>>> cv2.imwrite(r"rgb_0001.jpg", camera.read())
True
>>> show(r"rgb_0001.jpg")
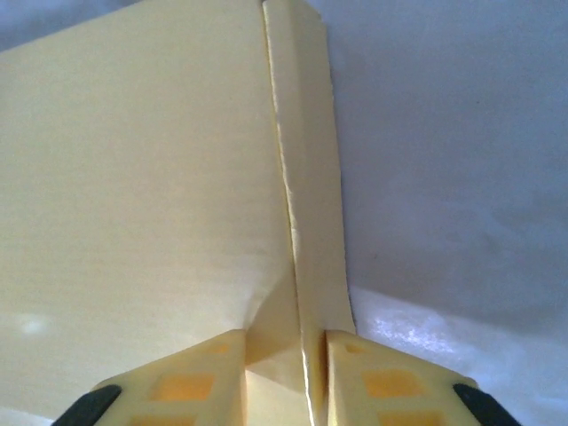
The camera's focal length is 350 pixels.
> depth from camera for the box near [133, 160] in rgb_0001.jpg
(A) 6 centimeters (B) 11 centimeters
B
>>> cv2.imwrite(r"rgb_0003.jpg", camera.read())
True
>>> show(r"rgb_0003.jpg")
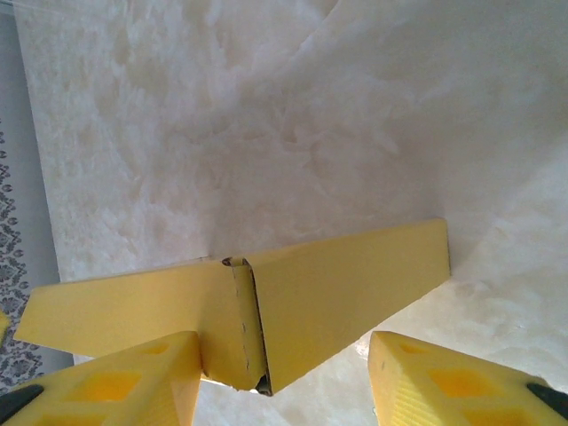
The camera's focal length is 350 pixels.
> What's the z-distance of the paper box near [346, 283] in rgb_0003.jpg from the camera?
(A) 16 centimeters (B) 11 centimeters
B
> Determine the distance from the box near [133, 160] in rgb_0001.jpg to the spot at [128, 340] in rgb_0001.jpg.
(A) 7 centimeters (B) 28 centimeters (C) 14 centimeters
A
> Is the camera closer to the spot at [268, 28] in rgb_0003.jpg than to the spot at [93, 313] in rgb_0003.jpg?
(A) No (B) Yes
A
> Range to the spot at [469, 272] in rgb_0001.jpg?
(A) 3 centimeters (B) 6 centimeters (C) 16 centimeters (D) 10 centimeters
D
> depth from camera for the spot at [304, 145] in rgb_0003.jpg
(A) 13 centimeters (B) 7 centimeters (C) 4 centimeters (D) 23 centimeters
D
